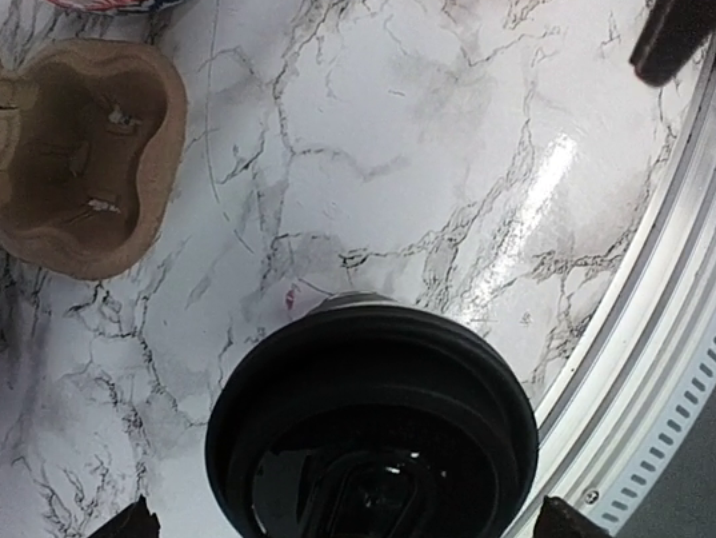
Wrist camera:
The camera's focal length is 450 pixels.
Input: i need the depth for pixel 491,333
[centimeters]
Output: About 22.1 cm
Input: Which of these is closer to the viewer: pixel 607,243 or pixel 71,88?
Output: Pixel 71,88
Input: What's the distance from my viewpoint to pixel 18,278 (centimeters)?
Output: About 20.9 cm
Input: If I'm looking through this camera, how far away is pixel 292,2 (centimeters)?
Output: About 20.1 cm
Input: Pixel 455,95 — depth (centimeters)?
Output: About 20.9 cm
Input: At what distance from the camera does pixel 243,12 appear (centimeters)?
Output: About 20.1 cm
